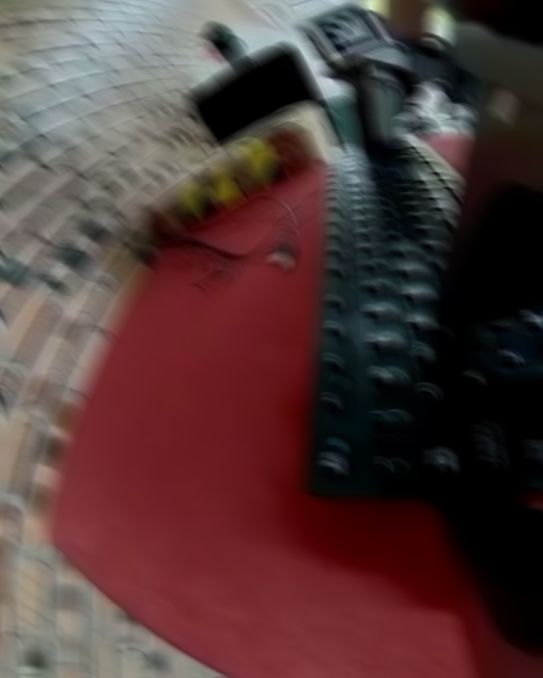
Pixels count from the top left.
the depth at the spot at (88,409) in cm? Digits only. 32.0
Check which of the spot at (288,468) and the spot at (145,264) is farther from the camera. spot at (145,264)
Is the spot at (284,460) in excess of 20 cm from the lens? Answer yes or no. no
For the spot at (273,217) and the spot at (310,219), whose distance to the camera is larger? spot at (273,217)
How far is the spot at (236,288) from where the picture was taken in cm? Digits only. 26.5
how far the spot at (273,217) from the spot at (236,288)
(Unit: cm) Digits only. 14.0
